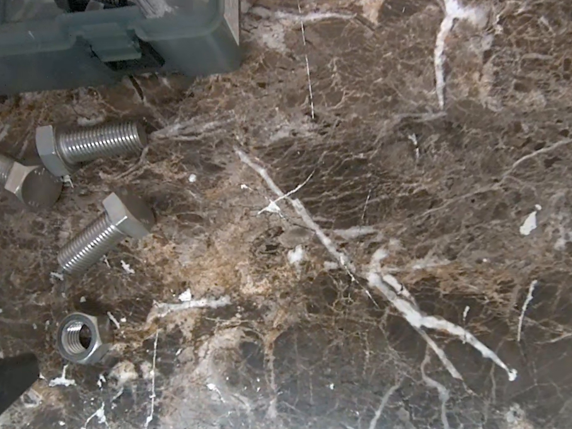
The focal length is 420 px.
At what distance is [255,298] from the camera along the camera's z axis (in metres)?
0.217

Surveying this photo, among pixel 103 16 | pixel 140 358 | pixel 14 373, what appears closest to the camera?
pixel 14 373

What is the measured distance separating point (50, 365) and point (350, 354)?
16.3 centimetres

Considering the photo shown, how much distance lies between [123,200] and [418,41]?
16.4 cm

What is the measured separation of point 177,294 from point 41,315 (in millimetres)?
79

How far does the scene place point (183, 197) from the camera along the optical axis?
23.4 cm

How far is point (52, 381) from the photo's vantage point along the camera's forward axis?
23.0 cm

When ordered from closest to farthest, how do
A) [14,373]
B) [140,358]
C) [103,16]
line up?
1. [14,373]
2. [103,16]
3. [140,358]

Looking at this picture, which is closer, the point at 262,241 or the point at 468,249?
the point at 468,249

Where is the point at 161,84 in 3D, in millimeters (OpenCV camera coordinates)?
(-67, -64, 248)

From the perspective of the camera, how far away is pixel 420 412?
19.1 centimetres

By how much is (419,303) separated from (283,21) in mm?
155

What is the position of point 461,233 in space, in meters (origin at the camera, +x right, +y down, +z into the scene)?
(0.086, 0.009, 0.202)

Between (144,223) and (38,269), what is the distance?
0.245ft

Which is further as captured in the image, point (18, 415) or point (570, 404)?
point (18, 415)

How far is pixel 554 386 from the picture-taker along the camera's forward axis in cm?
18.2

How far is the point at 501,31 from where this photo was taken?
0.216 meters

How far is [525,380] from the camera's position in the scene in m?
0.185

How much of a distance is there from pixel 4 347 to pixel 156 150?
5.23 inches

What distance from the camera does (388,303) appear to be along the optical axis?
203 millimetres

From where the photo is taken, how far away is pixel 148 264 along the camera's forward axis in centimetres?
23.1

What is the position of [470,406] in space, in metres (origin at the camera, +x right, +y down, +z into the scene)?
(0.088, 0.085, 0.187)
